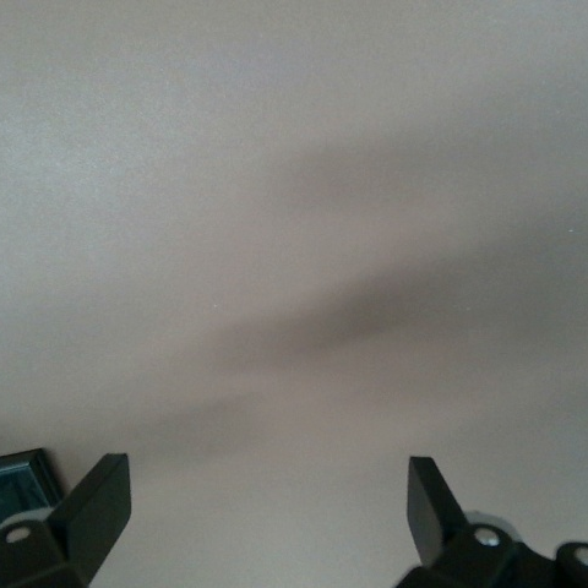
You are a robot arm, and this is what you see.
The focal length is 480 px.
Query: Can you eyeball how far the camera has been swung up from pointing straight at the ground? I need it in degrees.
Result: 18
